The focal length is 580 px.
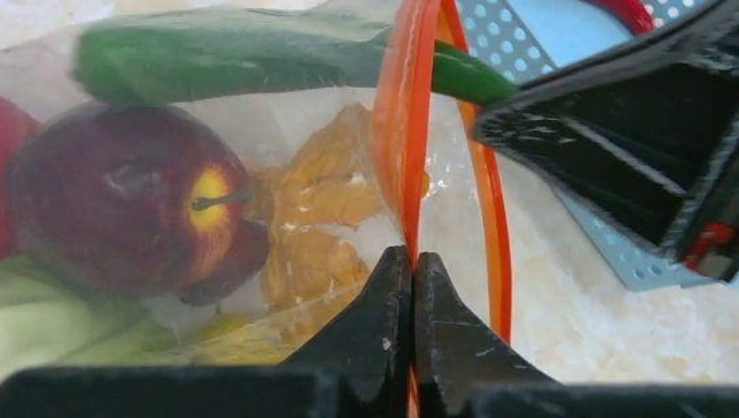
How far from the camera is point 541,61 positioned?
350mm

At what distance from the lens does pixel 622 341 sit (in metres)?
0.400

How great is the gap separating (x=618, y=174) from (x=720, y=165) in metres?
0.035

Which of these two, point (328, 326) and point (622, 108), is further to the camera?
point (622, 108)

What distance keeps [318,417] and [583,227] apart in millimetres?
409

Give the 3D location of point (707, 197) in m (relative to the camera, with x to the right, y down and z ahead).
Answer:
(0.097, -0.003, 0.160)

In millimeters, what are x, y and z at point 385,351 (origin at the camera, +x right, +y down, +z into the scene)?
(2, 20, 84)

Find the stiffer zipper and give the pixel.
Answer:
(402,123)

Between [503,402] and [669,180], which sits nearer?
[503,402]

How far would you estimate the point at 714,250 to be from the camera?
0.537 ft

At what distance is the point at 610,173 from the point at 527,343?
0.698ft

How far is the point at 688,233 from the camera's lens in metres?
0.167

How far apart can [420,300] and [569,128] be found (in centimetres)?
10.9

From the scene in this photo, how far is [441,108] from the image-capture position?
40.9cm

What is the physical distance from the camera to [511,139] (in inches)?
8.15

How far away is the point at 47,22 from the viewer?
33.5 centimetres

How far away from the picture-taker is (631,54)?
0.174 metres

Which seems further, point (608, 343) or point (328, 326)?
point (608, 343)
